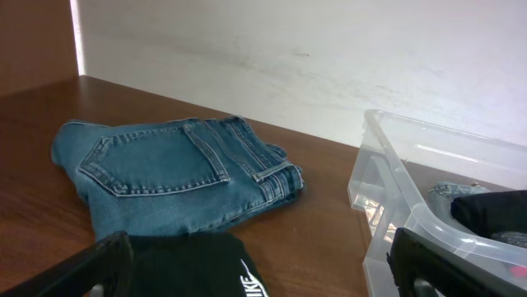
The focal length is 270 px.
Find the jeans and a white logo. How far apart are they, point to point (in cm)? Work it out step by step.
Jeans: at (176, 177), depth ≈ 31.1 cm
White logo: at (249, 280), depth ≈ 23.1 cm
Gap across the image ≈ 12.1 cm
Depth gap = 31.1 - 23.1 = 8.0 cm
Total distance = sqrt(gap across the image^2 + depth gap^2) = sqrt(12.1^2 + 8.0^2) = 14.5 cm
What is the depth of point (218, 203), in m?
0.302
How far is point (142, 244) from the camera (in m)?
0.235
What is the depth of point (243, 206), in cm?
31.2
